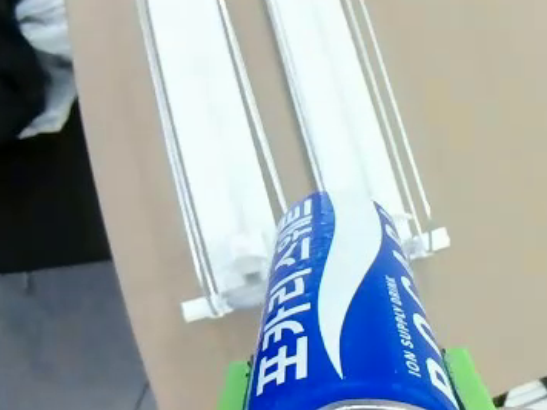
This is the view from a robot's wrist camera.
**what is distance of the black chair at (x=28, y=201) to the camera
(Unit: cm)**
Estimated at 99.2 cm.

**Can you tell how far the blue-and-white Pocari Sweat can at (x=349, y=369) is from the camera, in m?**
The camera is 0.107 m from the blue-and-white Pocari Sweat can at (x=349, y=369).

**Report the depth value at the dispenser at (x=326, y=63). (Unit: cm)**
Roughly 50.6 cm from the viewpoint.

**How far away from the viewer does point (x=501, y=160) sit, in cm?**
Roughly 49.9 cm from the viewpoint.

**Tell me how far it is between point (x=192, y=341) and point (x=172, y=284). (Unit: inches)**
My estimate is 2.1 in.

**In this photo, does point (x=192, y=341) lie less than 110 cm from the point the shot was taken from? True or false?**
true

